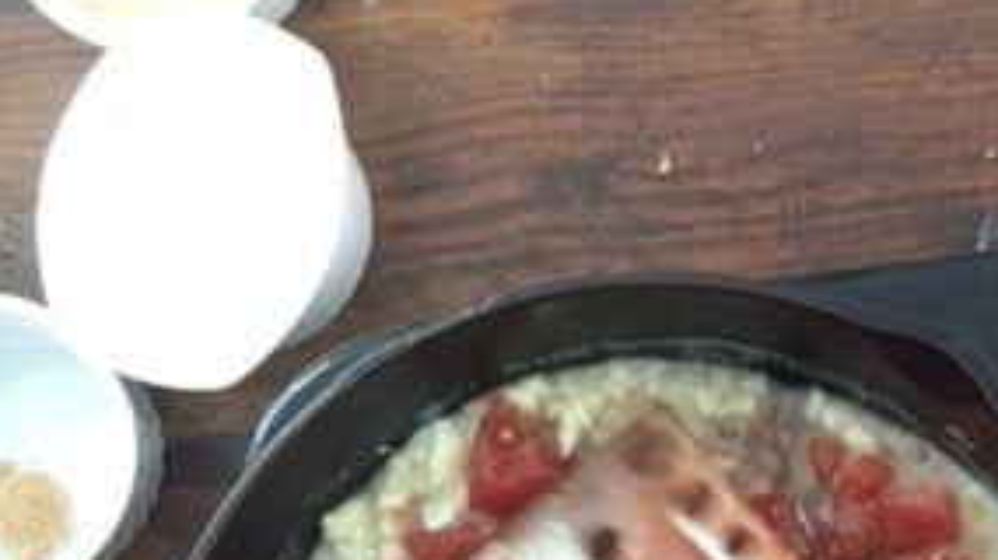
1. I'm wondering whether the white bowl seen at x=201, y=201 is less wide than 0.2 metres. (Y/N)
Y.
